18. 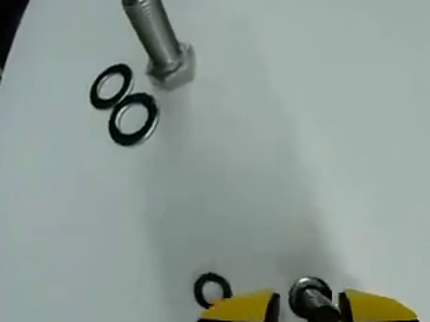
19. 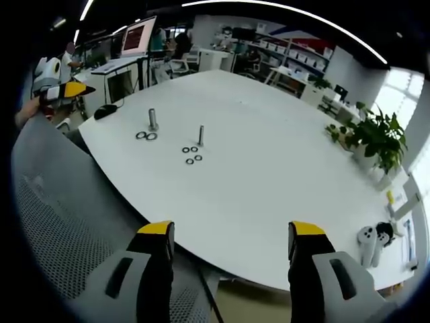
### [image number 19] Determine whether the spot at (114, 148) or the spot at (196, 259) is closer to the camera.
the spot at (196, 259)

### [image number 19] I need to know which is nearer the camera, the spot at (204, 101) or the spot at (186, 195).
the spot at (186, 195)

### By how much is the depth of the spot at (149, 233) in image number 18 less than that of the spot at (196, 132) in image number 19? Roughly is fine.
25cm

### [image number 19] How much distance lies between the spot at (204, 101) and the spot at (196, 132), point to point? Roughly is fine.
24cm

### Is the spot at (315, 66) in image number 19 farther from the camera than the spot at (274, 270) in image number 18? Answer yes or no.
yes

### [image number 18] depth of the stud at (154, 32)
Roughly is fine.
15cm

